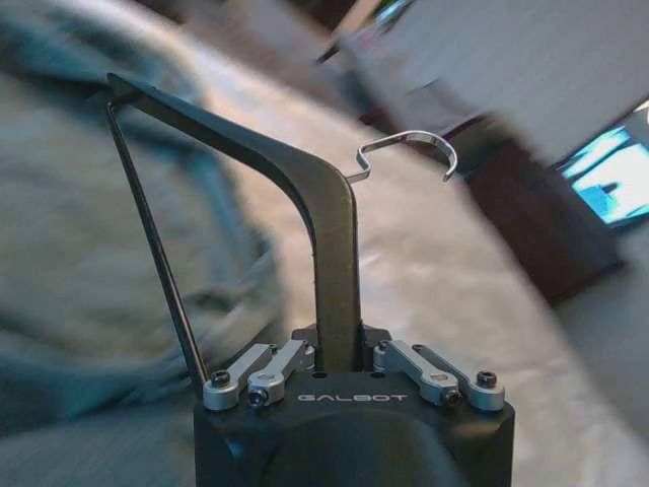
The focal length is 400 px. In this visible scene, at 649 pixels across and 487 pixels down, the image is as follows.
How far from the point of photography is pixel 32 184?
33.4 cm

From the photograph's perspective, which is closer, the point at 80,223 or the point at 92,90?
the point at 80,223

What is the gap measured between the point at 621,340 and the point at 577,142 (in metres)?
1.42

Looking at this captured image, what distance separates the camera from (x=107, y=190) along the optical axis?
38.3 cm

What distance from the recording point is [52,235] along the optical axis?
313 mm

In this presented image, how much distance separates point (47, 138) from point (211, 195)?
167mm

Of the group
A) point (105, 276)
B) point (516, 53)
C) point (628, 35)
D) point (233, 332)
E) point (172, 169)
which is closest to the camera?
point (105, 276)

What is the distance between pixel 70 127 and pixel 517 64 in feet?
12.05

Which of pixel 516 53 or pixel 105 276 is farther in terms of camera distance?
pixel 516 53

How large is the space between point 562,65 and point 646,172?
1.02m

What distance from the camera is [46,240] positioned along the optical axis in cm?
30.7

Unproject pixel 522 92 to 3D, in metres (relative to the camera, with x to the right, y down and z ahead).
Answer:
(1.645, -1.241, 3.182)

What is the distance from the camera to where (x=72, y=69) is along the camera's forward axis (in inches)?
16.55

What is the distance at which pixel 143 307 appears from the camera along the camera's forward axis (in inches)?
12.75

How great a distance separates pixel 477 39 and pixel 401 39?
84.9cm

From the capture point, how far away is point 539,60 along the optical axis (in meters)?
3.11

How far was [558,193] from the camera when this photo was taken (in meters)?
2.55

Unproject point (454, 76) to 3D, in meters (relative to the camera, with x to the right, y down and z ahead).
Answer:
(1.242, -1.556, 3.617)

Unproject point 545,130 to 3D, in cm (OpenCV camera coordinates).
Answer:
(174.3, -89.5, 303.9)

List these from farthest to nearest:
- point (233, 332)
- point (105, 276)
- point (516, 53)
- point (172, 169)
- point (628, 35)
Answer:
point (516, 53) → point (628, 35) → point (172, 169) → point (233, 332) → point (105, 276)

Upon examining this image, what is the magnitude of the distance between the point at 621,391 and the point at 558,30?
8.730ft

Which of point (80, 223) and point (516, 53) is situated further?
point (516, 53)

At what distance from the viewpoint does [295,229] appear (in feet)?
1.96
